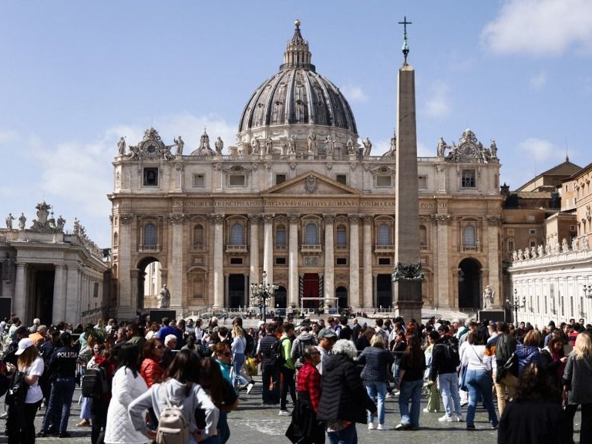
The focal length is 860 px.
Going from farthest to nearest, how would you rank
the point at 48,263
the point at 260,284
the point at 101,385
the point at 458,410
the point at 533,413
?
the point at 260,284 > the point at 48,263 > the point at 458,410 > the point at 101,385 > the point at 533,413

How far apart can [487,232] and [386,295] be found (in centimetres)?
1032

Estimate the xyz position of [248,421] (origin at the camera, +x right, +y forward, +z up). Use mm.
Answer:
(-817, 14923, -3437)

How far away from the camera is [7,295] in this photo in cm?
4734

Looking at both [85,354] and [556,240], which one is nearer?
[85,354]

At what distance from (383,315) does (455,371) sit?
51410 millimetres

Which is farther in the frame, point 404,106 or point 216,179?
point 216,179

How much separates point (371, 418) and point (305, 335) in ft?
9.62

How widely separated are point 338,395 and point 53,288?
4471 centimetres

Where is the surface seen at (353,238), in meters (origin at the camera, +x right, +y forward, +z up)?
(4.89, 73.52, -1.41)

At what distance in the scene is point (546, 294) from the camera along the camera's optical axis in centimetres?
5746

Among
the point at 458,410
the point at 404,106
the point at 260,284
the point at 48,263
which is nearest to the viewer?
the point at 458,410

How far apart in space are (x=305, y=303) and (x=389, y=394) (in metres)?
54.9

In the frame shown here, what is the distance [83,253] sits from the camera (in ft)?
172

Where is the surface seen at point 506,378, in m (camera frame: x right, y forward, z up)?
(3.06, 12.58, -2.28)

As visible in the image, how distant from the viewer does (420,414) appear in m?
15.9

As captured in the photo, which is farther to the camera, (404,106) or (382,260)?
(382,260)

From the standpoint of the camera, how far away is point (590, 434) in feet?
37.2

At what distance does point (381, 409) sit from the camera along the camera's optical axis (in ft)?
44.8

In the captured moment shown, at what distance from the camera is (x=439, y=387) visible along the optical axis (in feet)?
48.3

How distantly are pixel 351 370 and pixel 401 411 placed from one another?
4.40 metres

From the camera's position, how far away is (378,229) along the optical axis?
2933 inches

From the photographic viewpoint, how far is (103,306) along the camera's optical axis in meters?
72.7
